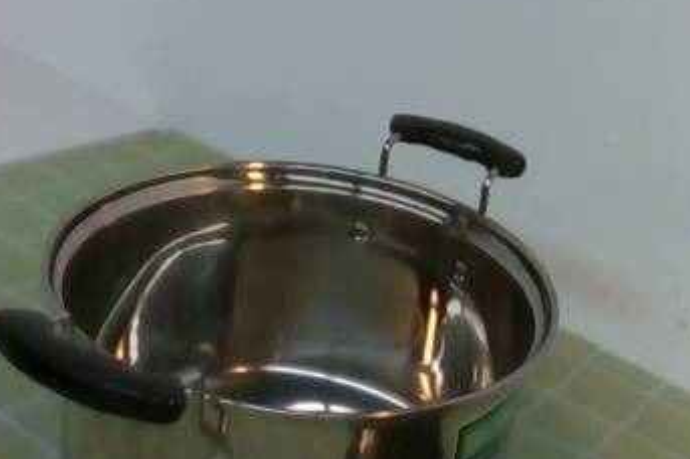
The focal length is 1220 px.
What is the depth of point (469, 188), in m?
0.809
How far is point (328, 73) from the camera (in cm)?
84.1
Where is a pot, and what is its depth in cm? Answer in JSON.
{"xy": [286, 351], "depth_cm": 66.5}
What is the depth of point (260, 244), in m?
0.653
